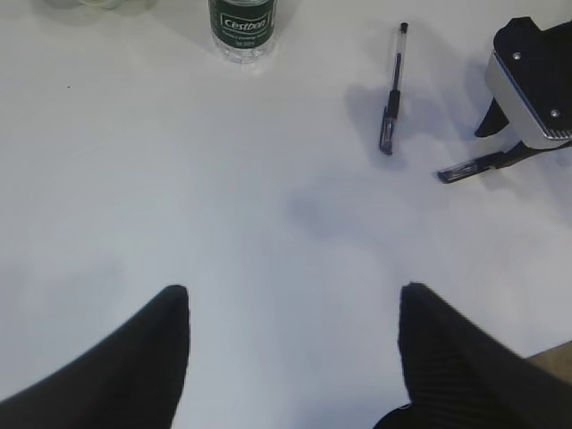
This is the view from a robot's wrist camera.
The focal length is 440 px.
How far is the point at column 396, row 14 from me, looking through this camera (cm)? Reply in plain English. The distance between the lens and the point at column 396, row 14 is 46.2 cm.
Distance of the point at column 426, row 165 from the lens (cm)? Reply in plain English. Seen from the camera, the point at column 426, row 165 lies at a depth of 41.0 cm.
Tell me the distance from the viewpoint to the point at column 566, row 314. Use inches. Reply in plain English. The distance between the lens and the point at column 566, row 314 is 14.9 in.
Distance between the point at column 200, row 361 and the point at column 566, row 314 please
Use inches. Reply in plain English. The point at column 200, row 361 and the point at column 566, row 314 sit about 12.1 in from each other.
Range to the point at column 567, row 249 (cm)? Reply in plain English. Relative to the camera, the point at column 567, row 249 sits at a depth of 39.7 cm.
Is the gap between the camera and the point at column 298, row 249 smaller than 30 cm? no
